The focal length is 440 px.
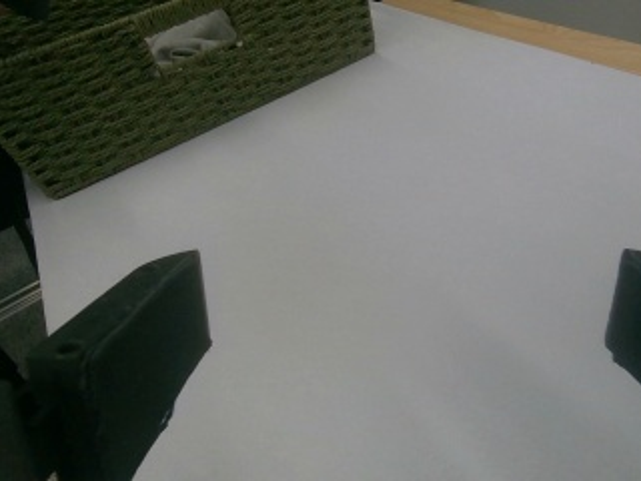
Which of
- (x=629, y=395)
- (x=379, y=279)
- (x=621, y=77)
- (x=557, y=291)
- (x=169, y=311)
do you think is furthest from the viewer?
(x=621, y=77)

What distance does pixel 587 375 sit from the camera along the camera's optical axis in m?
0.200

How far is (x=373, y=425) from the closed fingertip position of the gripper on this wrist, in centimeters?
12.9

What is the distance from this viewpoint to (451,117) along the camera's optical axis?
1.259ft

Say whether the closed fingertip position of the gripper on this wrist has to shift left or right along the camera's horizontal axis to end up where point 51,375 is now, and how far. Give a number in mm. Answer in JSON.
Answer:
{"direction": "left", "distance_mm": 54}

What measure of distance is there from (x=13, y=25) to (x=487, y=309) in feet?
1.990

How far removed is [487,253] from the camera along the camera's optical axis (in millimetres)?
267

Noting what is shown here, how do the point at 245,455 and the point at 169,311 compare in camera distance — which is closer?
the point at 169,311

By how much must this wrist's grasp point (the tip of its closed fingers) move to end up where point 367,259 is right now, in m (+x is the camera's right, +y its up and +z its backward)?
(0.013, -0.006, -0.176)

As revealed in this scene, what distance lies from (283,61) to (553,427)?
41.3cm

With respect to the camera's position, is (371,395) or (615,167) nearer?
(371,395)

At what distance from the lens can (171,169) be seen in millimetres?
427

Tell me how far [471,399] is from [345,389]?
0.209 feet

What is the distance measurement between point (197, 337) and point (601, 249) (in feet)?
0.823

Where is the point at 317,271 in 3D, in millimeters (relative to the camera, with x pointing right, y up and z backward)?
(-1, -21, -290)

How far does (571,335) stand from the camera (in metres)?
0.215

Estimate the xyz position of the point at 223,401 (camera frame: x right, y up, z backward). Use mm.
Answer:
(-52, -87, -239)

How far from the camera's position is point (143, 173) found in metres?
0.433

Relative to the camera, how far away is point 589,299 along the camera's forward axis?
227mm

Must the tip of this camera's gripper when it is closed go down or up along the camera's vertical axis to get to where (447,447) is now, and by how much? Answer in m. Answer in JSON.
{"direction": "down", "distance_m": 0.088}

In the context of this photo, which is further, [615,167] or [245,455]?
[615,167]

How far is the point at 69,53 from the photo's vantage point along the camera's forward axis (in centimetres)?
37.6

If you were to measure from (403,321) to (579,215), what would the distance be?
139 millimetres

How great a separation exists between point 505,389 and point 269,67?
38.5 cm

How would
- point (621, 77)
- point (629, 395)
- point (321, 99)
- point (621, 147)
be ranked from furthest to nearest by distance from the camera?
point (321, 99), point (621, 77), point (621, 147), point (629, 395)

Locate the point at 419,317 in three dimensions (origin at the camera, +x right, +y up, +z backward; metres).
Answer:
(0.057, -0.044, -0.246)

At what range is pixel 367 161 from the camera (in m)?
0.365
